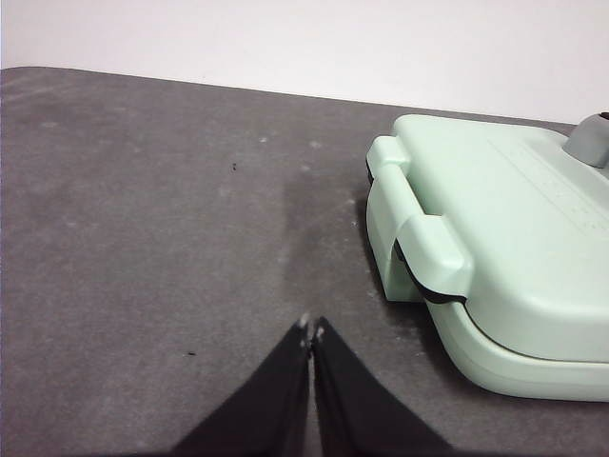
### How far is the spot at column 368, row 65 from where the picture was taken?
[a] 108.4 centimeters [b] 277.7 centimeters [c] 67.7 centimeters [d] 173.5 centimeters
[c]

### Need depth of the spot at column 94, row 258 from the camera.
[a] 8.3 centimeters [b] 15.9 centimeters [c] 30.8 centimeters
[c]

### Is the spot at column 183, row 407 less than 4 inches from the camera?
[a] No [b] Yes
[a]

